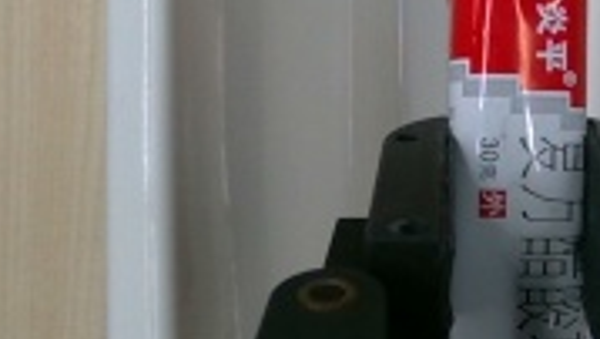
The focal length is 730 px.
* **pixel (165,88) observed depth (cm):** 22.2
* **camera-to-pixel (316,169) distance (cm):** 21.1
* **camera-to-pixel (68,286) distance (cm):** 23.0
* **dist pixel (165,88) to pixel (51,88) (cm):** 3.5
